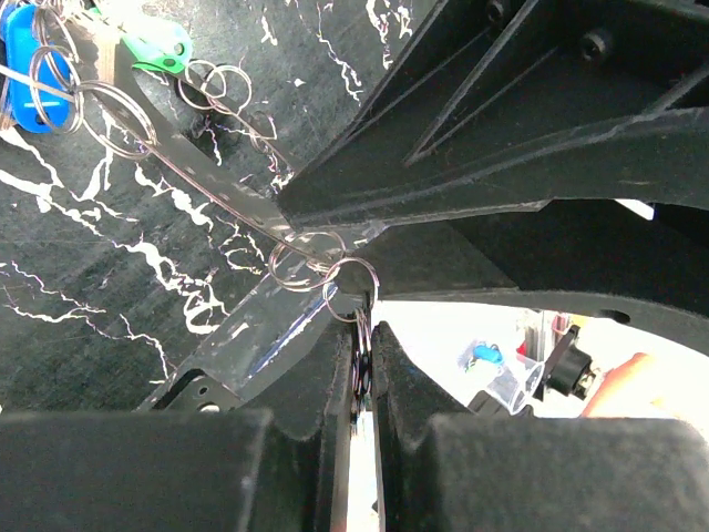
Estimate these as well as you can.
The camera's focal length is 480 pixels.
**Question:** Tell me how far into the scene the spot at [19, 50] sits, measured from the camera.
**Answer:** It's about 184 mm away.

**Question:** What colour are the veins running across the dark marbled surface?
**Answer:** White

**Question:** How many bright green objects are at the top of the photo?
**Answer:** One

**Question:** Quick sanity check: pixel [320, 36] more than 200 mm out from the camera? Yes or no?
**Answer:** yes

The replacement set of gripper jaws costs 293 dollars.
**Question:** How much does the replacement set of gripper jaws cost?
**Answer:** The replacement set costs 293 dollars.

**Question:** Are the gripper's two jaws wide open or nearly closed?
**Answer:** Nearly closed

